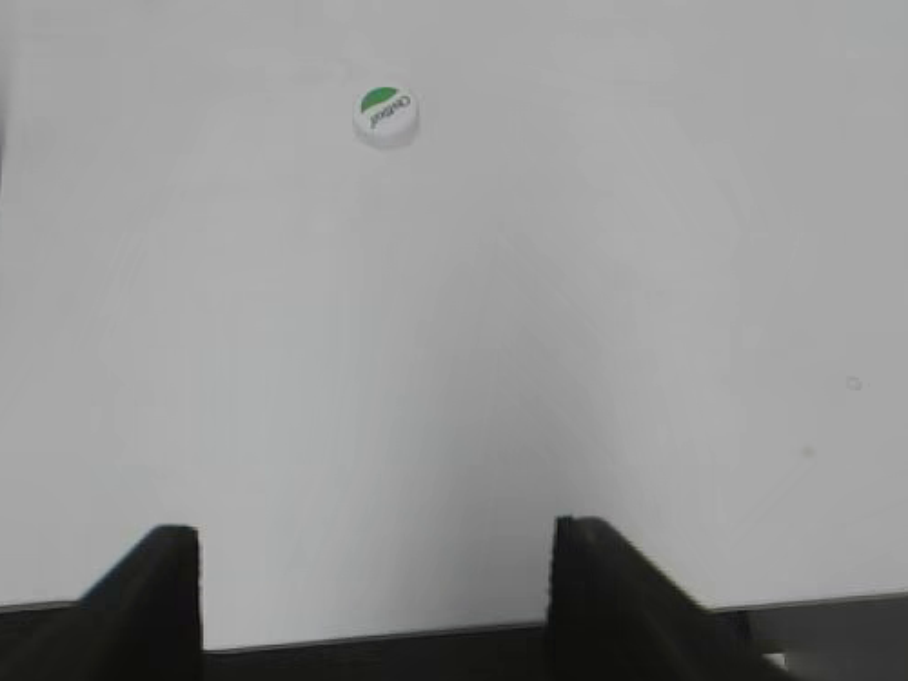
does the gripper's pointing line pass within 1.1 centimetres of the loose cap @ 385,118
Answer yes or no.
No
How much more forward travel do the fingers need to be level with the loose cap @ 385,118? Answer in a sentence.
Moving straight along its axis, the tool tip reaches the level of the loose cap @ 385,118 after 34.2 centimetres.
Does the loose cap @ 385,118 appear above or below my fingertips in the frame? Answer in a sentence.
The loose cap @ 385,118 appears above the fingertips in the frame.
